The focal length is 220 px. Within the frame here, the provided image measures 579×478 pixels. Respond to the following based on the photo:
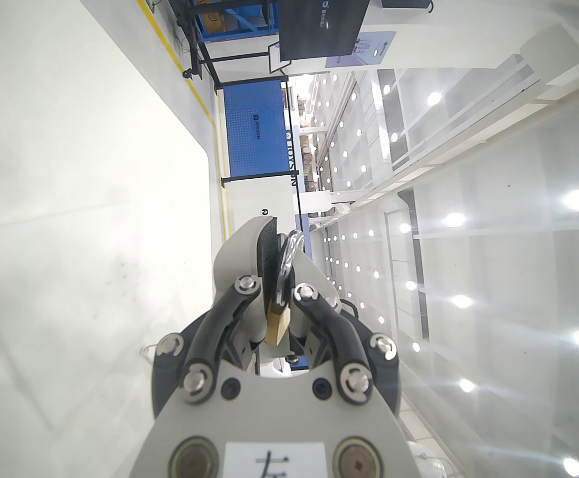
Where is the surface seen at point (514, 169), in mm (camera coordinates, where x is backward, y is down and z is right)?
(-3401, -1203, 4004)

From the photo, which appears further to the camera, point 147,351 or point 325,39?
point 325,39

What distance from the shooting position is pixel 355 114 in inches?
241.17

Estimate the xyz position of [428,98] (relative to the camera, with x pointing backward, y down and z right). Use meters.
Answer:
(-4.485, -3.065, 3.211)

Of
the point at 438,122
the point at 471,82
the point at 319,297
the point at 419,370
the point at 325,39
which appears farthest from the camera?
the point at 419,370

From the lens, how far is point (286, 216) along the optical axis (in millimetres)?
3207

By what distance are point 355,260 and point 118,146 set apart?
759.1 centimetres

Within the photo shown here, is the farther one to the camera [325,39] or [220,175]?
[220,175]

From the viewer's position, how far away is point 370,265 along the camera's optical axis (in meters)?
6.70

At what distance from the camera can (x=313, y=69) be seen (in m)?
2.89

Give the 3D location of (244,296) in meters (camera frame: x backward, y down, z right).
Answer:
(-0.093, 0.024, -0.015)

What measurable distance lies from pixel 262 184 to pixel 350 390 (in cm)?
328.9

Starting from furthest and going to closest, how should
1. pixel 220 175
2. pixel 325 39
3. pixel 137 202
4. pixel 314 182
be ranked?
pixel 314 182
pixel 220 175
pixel 325 39
pixel 137 202

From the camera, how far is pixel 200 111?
2.46 meters

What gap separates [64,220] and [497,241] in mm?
5429

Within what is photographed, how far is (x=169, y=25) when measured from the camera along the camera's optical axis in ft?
5.77

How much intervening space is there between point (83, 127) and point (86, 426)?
1.128 ft

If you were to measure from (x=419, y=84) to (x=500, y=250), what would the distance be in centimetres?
390.7

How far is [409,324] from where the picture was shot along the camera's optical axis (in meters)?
5.51

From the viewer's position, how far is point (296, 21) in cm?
184.0

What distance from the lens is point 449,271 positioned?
455.3 centimetres

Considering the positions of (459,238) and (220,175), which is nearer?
(220,175)

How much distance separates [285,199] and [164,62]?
203.5cm
